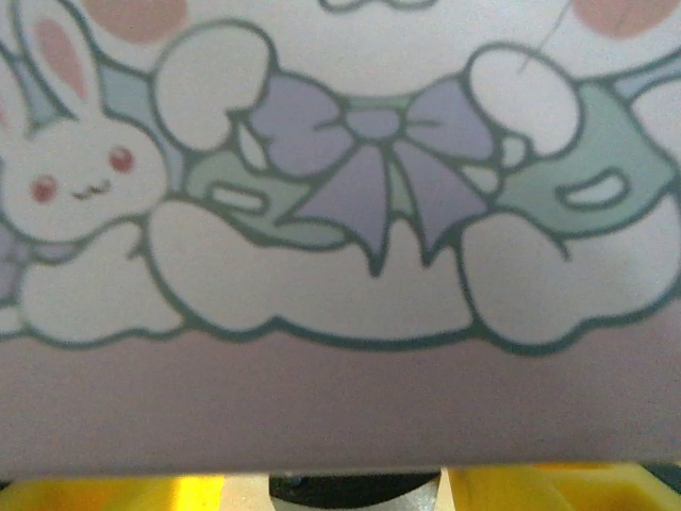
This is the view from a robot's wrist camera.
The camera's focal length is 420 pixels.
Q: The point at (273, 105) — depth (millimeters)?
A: I'd say 42 millimeters.
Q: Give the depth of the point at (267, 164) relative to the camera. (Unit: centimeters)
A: Somewhere near 4.2 centimeters.
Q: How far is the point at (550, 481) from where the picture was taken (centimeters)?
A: I'd estimate 6.1 centimeters.
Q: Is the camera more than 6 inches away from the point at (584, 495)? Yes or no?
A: no
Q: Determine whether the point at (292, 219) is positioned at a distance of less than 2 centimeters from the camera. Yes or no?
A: no
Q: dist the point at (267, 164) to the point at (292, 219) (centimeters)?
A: Roughly 0.6 centimeters in a straight line.
